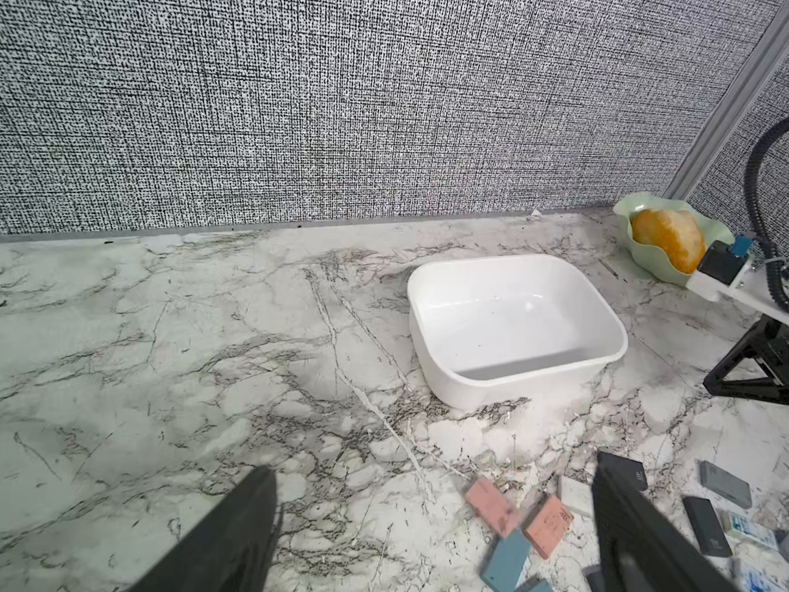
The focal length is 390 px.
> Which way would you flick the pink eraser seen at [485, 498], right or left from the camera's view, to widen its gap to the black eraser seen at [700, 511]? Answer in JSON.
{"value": "left"}
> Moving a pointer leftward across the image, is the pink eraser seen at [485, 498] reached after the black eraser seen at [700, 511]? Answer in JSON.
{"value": "yes"}
